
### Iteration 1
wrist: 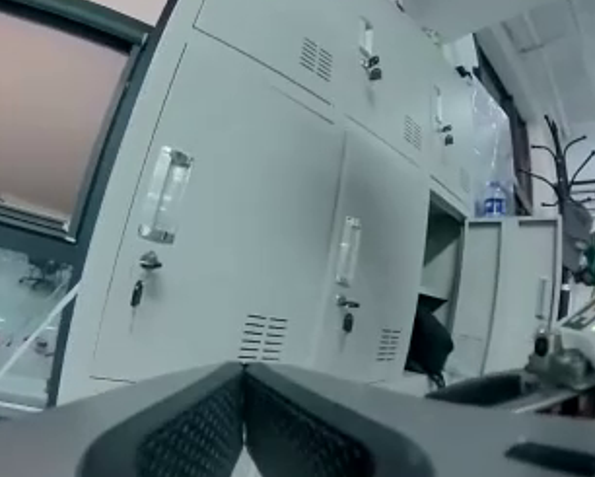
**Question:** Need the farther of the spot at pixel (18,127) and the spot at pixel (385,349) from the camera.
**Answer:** spot at pixel (18,127)

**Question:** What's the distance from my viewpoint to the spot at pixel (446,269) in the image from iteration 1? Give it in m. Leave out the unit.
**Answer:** 0.860


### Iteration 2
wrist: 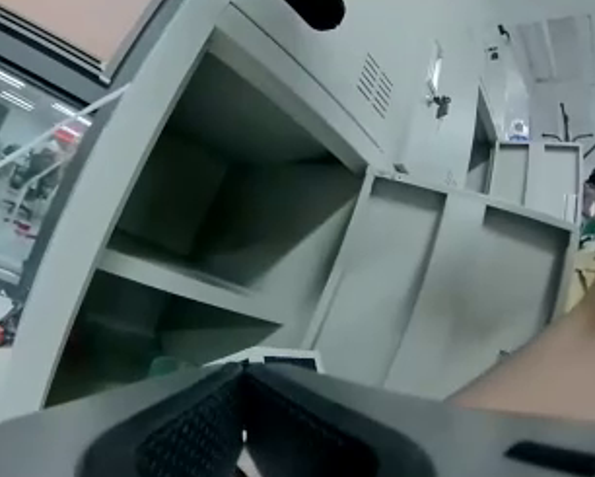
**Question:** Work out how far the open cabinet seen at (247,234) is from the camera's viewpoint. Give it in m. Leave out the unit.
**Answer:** 0.514

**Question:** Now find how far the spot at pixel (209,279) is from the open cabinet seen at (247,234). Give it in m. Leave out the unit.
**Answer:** 0.155

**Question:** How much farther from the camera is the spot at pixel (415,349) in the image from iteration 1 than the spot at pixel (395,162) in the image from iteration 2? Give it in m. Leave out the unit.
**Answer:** 0.306

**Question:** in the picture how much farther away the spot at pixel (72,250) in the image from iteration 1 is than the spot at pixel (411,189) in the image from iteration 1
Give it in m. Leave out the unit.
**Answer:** 0.139

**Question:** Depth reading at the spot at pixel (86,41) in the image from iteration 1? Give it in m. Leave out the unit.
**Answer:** 0.780

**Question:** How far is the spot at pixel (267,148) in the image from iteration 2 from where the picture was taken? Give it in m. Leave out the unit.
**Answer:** 0.495

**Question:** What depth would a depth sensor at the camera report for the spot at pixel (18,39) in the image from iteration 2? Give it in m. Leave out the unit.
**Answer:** 0.461

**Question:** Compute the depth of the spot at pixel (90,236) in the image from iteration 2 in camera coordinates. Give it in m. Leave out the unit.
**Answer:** 0.168

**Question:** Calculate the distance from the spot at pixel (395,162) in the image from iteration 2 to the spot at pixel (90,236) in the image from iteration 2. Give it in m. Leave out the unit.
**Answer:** 0.381

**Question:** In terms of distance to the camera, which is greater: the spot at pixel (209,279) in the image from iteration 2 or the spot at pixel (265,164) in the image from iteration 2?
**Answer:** spot at pixel (265,164) in the image from iteration 2

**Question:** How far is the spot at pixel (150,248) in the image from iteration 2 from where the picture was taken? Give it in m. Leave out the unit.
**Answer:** 0.467

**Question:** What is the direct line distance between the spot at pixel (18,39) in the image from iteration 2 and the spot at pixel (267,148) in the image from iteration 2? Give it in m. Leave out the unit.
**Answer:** 0.777

